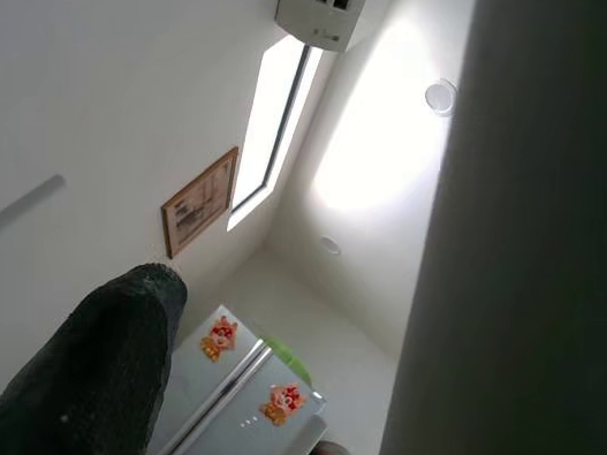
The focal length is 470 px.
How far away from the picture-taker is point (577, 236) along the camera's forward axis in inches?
2.08

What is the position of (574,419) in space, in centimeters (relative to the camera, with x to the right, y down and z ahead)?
(2.8, 2.0, 4.9)

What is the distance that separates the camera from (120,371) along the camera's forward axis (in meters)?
0.068

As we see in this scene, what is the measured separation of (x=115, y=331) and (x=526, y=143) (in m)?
0.064

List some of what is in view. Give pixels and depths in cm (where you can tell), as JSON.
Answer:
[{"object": "table leg", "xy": [546, 249], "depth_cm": 5.5}, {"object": "bright window strip", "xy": [275, 121]}]

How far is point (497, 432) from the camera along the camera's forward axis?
0.056 meters

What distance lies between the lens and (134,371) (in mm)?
70

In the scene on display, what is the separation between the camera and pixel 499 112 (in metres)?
0.073

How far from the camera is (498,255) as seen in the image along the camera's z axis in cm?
5.7

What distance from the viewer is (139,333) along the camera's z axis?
74mm

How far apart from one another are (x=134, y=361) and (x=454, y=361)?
47mm

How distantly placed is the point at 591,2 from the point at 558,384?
0.152 ft

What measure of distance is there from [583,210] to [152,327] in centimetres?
6.4

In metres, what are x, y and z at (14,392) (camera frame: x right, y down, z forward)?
(-0.039, 0.022, 0.063)

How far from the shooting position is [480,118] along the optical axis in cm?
8.0
